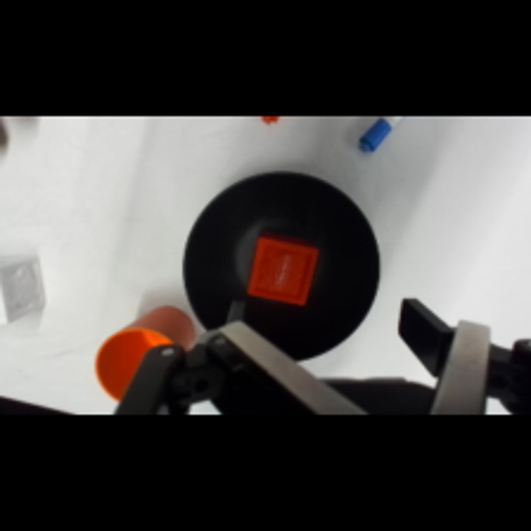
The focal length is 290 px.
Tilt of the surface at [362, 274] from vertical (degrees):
23 degrees
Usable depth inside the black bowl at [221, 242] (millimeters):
56 mm
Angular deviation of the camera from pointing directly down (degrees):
12 degrees
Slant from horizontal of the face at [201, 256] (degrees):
63 degrees
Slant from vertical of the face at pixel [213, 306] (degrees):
26 degrees
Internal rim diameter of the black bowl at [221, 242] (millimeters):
164 mm
